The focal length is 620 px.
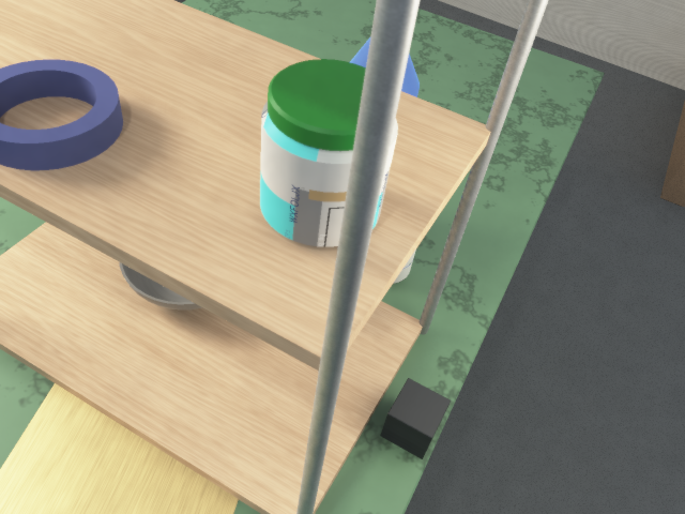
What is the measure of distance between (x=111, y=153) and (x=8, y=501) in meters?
0.351

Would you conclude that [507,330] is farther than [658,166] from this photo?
No

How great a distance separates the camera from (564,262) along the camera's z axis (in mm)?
1765

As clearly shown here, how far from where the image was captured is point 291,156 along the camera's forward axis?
0.368 meters

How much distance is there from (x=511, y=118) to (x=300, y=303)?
82.2 cm

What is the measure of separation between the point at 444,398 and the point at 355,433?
9.8 cm

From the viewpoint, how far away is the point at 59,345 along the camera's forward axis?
677 millimetres

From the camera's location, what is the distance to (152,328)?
0.705m

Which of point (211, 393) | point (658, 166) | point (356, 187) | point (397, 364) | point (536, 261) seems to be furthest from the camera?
point (658, 166)

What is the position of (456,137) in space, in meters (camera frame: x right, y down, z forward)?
(0.096, -0.101, 0.527)

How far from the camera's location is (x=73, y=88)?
49.7cm

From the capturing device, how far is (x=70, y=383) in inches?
25.50

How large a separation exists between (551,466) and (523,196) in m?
0.688

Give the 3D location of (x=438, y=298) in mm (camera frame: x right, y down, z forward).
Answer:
(109, 47, 708)

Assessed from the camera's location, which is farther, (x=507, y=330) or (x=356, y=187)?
(x=507, y=330)

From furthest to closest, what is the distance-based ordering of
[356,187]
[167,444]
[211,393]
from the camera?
[211,393]
[167,444]
[356,187]

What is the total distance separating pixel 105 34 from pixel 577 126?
824 mm

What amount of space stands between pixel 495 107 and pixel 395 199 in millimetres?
134

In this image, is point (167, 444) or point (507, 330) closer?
point (167, 444)

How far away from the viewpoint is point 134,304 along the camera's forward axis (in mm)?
723

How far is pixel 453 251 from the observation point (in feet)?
2.129

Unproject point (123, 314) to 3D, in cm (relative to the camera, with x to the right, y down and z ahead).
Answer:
(-25.0, 6.5, 71.3)

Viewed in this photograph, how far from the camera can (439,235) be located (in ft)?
2.884
